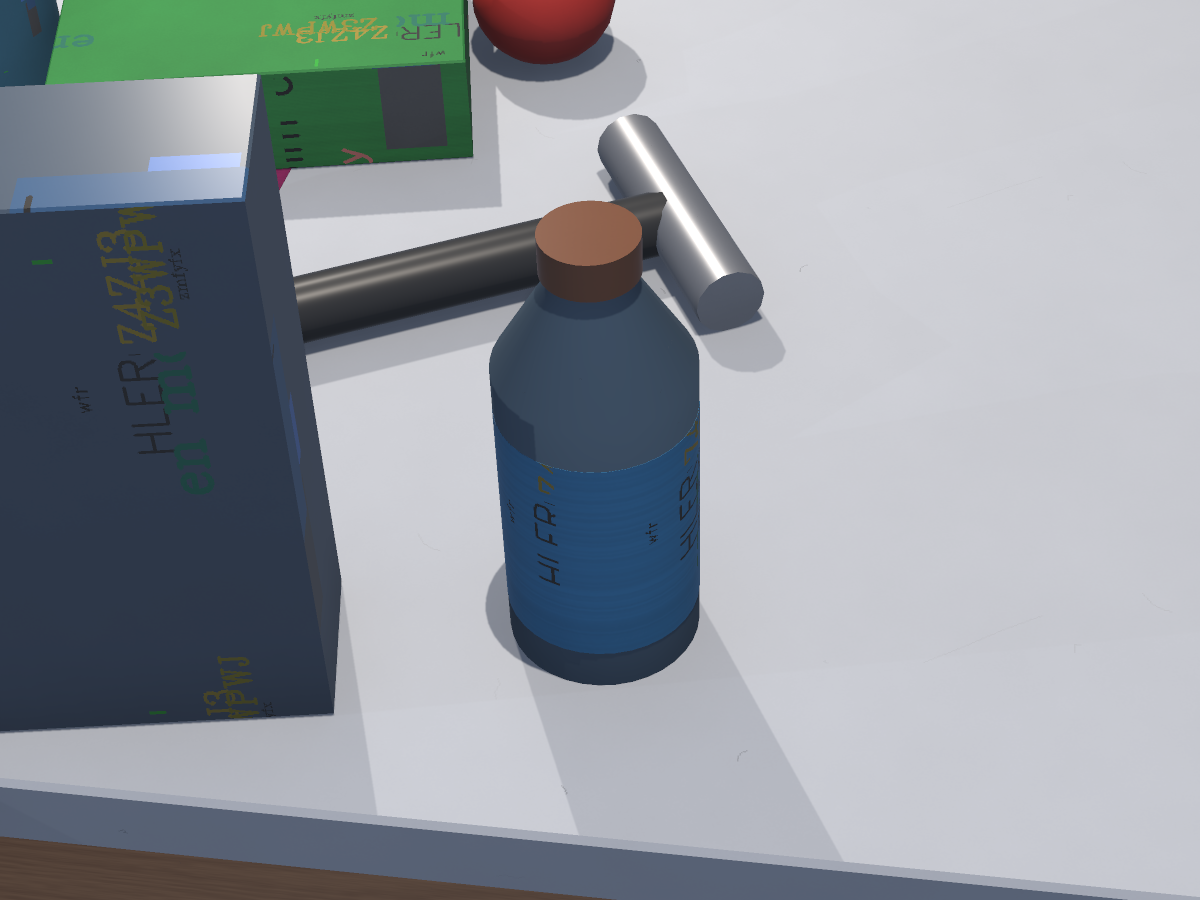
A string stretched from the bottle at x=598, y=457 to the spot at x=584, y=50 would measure 36.1 cm.
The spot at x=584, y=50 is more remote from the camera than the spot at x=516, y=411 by 31.5 cm.
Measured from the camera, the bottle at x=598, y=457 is 63.3 cm away.
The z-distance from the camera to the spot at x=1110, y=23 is 97.3 cm.
